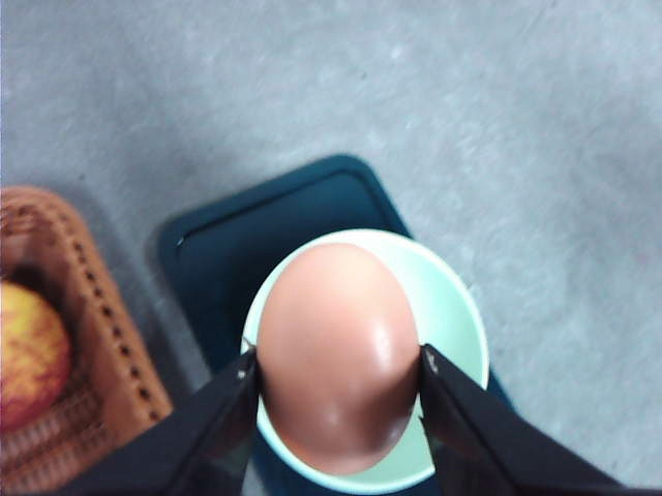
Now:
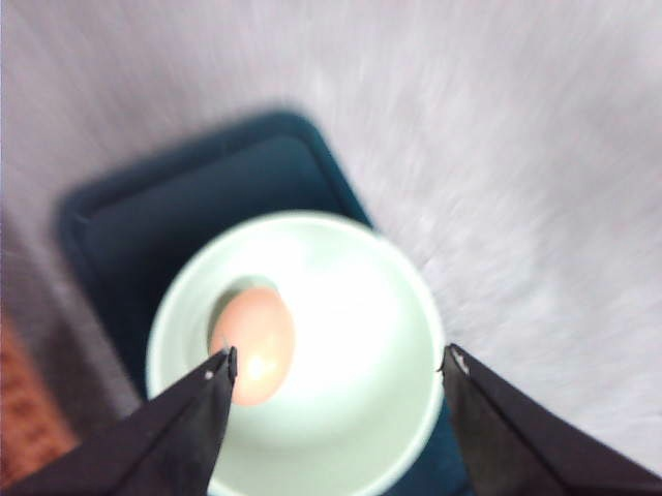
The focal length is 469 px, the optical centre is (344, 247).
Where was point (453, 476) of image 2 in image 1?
hidden
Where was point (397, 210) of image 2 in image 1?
[442, 241]
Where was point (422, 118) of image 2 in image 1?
[461, 162]
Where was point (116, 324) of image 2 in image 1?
[206, 333]
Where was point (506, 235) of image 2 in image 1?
[540, 264]
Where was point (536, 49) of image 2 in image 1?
[560, 104]
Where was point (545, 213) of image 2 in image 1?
[575, 246]
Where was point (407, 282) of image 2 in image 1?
[457, 298]
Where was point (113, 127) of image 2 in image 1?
[205, 169]
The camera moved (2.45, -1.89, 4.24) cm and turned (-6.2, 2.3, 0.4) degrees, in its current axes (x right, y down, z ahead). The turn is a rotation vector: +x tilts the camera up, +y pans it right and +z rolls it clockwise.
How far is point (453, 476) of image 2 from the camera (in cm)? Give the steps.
Match in image 1: hidden, so can't triangulate
Depth by eye ~ 28.5 cm
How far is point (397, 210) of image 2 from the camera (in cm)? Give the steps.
Match in image 1: (442, 241)
Lens distortion: small
Corrected for the turn = (442, 241) rotated by (6.2, -2.3, -0.4) degrees = (423, 190)
Shift in x = 423 - 397 = 26 px
Pixels from centre = 423 - 344 = 79 px
Depth = (focal length * move right - pixels from centre * move ahead) / shift = (469 * 2.45 - 79 * 4.24) / 26 = (1149.05 - 334.96) / 26 = 814.09 / 26 = 31.3 cm
